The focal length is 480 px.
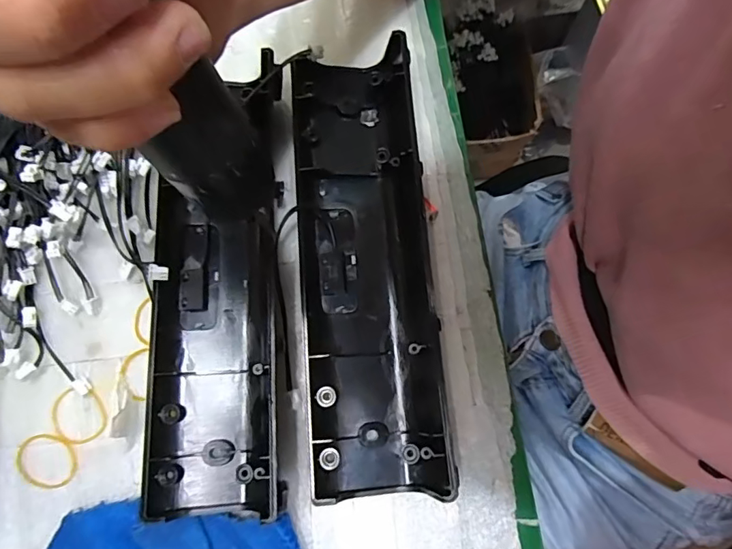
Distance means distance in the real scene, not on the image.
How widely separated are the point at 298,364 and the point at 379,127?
0.497ft

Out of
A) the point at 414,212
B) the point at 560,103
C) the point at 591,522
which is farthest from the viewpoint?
the point at 560,103

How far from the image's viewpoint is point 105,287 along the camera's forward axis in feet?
0.90

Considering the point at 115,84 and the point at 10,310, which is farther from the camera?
the point at 10,310

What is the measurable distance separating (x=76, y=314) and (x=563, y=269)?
1.092 ft

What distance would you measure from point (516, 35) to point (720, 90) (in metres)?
0.88

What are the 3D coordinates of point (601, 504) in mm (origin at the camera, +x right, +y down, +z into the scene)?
(197, 193, 400)

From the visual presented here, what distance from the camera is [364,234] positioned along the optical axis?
27.7cm

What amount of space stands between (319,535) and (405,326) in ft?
0.37

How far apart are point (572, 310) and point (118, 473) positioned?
0.31m

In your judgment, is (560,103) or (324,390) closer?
(324,390)

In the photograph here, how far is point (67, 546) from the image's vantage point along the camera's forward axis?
23.2 centimetres

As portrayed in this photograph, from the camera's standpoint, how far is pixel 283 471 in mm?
250

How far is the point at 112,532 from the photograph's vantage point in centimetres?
23.5

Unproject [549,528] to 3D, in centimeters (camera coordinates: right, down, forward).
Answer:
(15.7, 21.8, 40.9)

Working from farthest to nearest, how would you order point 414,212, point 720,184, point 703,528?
1. point 703,528
2. point 414,212
3. point 720,184

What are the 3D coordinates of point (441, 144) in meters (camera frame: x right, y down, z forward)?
(0.047, -0.082, 0.299)

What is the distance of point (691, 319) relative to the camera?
22.9cm

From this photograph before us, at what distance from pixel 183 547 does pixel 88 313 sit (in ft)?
0.44

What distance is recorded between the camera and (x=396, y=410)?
252 mm

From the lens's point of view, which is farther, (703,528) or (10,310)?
(703,528)

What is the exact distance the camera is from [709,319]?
0.720 feet

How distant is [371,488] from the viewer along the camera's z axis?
0.786ft
